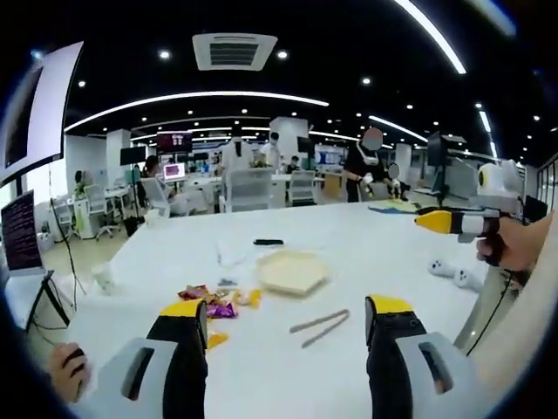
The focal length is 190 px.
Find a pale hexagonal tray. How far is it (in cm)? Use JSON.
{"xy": [293, 272], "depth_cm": 53.5}
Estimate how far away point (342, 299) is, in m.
0.415
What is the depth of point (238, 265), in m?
0.570
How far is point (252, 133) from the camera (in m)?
5.238
